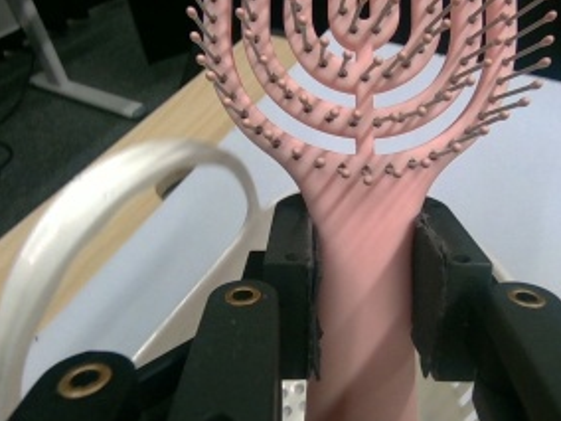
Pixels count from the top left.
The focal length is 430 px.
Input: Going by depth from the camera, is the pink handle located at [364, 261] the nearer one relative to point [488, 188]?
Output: yes
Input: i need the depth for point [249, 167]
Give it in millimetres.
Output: 335 millimetres
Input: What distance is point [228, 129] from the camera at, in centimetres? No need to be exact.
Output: 39 centimetres
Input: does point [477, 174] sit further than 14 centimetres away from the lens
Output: yes
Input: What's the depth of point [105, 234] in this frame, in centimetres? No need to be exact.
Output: 31 centimetres
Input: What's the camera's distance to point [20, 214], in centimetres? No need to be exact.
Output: 124 centimetres
